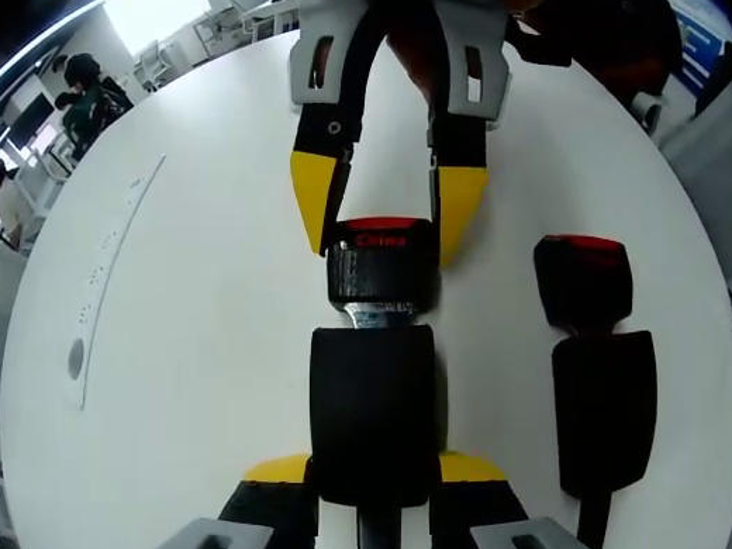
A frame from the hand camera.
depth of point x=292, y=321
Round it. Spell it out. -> fifteen centimetres
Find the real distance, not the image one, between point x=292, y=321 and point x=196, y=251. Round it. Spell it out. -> ten centimetres
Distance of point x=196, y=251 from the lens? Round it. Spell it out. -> nineteen centimetres
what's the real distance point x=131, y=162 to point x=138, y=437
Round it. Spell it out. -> thirty-five centimetres
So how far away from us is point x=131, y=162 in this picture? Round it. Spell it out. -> twenty-nine centimetres
